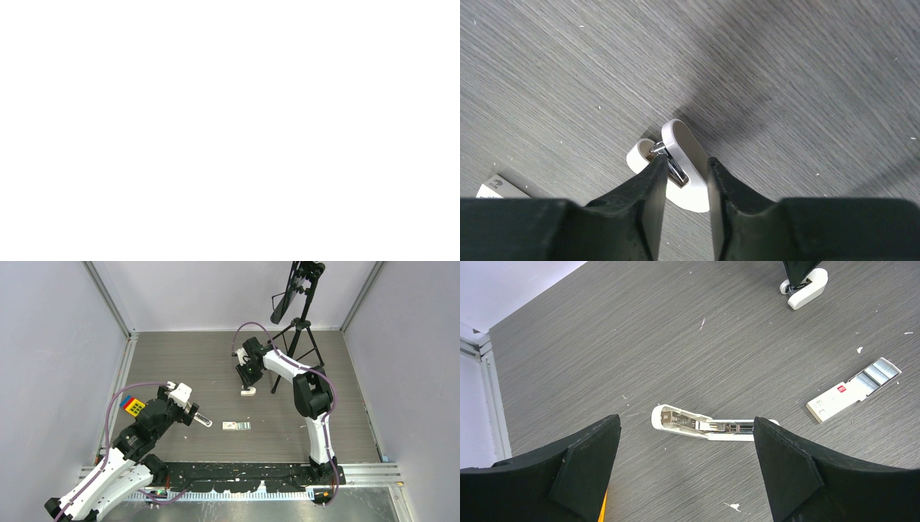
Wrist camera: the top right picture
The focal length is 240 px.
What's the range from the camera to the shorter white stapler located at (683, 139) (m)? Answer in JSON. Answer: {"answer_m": 0.149}
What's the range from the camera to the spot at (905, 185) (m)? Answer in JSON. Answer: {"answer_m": 0.159}
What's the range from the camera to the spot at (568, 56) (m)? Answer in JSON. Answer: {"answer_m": 0.155}
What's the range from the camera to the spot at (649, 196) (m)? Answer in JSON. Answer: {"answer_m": 0.080}
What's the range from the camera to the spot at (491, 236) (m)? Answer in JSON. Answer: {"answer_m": 0.031}
